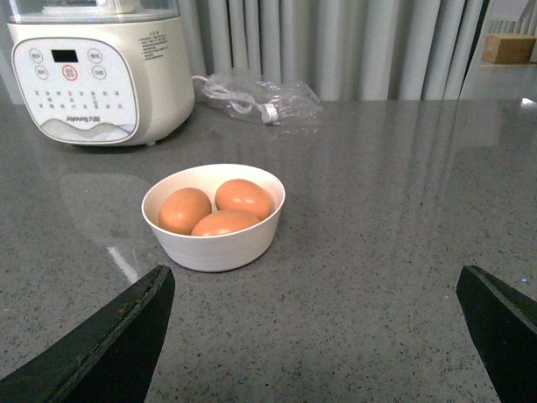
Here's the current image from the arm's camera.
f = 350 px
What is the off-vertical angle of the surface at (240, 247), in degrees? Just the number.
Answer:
14
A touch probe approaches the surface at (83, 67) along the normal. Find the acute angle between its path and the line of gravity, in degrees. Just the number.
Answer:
87
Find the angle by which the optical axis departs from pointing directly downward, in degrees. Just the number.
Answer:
59
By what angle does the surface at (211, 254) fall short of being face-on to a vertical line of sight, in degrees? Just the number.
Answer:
75
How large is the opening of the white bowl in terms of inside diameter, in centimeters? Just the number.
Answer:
11
